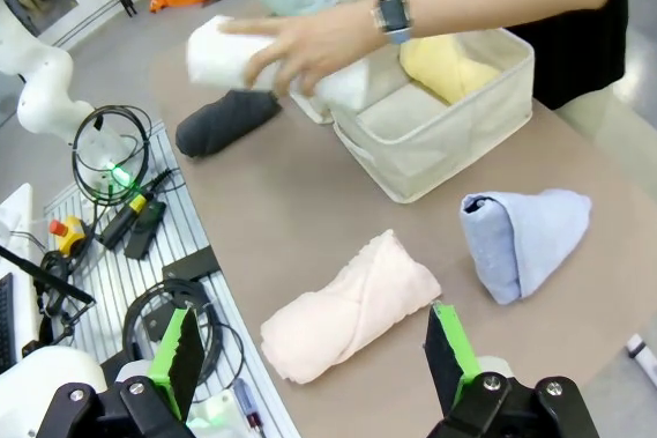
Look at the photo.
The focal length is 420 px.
[request] From which side should air be blown at the yellow towel at column 434, row 60 to move it away from the photo's middle, right or left?
[reply] left
[request] A person stands in front of the camera, facing it. Which of their hands, left or right, is nearer to the yellow towel at column 434, row 60?
[reply] left
